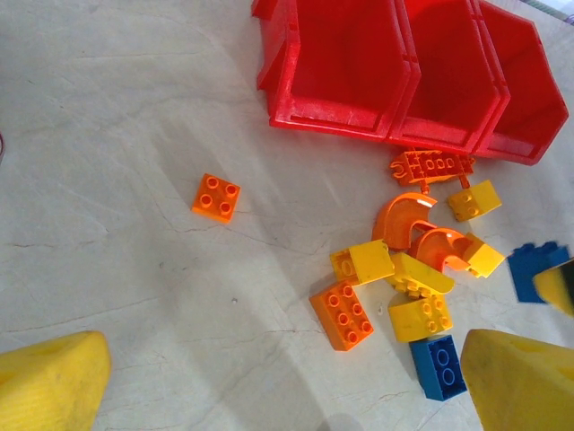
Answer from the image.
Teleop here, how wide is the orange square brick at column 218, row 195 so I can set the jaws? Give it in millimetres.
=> roughly 31 mm
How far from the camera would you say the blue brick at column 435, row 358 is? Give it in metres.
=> roughly 0.302 m
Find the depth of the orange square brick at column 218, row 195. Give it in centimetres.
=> roughly 27.9 cm
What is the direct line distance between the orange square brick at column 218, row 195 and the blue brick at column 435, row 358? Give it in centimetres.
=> roughly 23.1 cm
